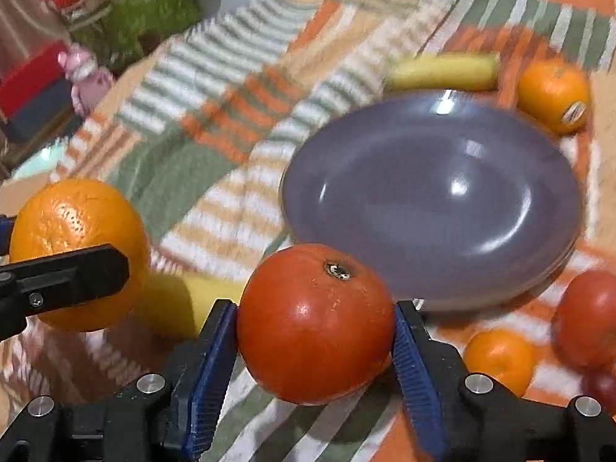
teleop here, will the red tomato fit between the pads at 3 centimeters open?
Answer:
no
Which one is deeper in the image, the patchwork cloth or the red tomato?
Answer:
Looks like the patchwork cloth.
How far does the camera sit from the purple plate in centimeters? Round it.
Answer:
It's about 24 centimeters away.
